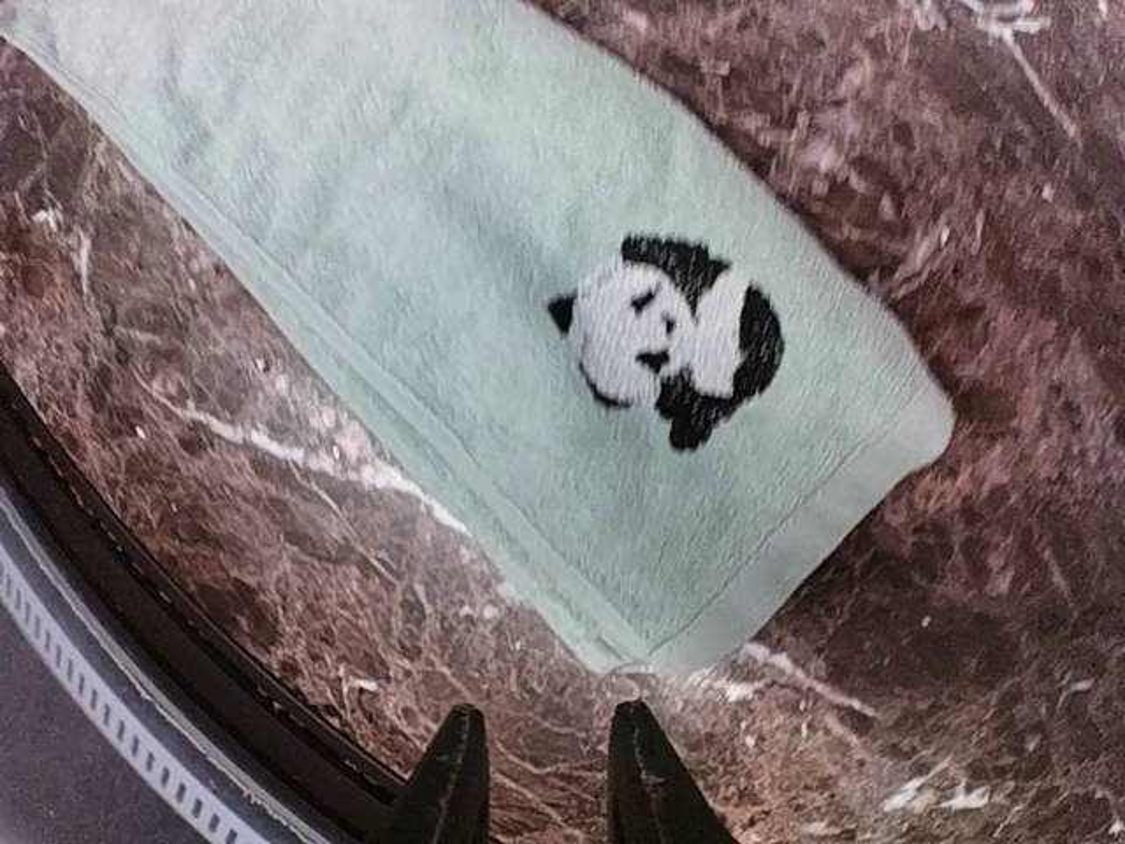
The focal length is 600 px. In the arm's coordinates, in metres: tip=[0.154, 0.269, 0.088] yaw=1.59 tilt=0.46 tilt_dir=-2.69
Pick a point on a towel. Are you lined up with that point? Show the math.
Towel: pixel (575, 317)
Spot straight below the gripper: (600, 602)
Gap right in the picture ~ -0.007 m
Gap up in the picture ~ 0.078 m
Picture right, in the arm's axes = (cos(yaw), sin(yaw)) = (cos(1.59), sin(1.59)) = (-0.019, 1.000)
Picture up, in the arm's axes = (-sin(yaw), cos(yaw)) = (-1.000, -0.019)
Move = gap right * picture right + gap up * picture up = -0.007 * (-0.019, 1.000) + 0.078 * (-1.000, -0.019) = (-0.078, -0.008) m
New position = tip + move = (0.154, 0.269) + (-0.078, -0.008) = (0.076, 0.261) m
Length of the move = sqrt((-0.078)**2 + (-0.008)**2) = 0.078 m
Lined up (within 0.02 m)? 0.078 >= 0.02, so no
